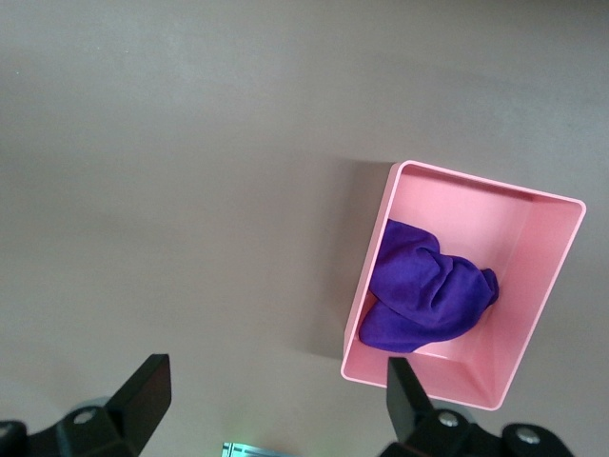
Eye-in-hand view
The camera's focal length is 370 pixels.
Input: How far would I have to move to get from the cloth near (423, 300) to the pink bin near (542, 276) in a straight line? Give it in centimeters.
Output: 16.4 cm
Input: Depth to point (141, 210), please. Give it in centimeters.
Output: 59.0 cm
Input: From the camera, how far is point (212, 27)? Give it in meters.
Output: 0.517 m
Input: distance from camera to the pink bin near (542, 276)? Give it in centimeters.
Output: 50.5 cm
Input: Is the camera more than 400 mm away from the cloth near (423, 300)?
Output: Yep
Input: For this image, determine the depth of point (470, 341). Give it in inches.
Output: 24.6 in
